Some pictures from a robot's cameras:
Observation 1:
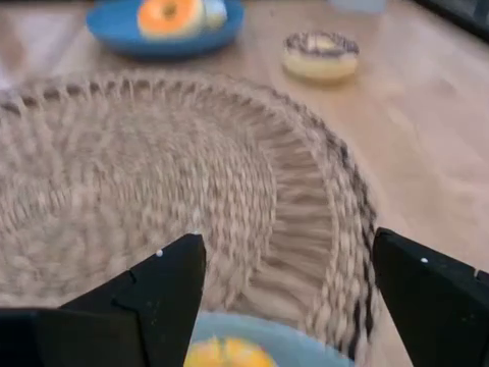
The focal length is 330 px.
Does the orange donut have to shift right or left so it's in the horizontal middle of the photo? right
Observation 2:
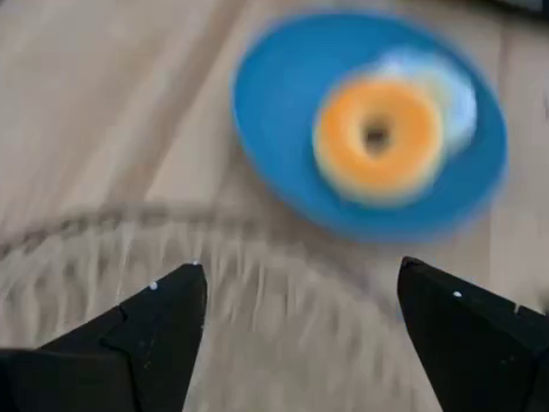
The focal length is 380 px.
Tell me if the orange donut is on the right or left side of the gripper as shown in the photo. right
